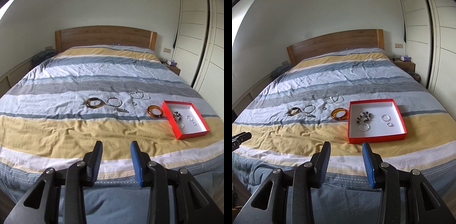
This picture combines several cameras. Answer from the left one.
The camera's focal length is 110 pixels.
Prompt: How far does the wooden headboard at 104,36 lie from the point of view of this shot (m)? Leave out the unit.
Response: 1.507

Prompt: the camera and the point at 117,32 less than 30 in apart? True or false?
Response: false

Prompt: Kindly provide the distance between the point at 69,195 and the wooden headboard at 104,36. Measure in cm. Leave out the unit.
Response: 200.8

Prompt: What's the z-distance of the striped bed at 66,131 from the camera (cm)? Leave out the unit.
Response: 35.0

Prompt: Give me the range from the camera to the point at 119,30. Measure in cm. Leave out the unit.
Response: 144.1

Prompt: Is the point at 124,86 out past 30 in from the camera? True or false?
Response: false

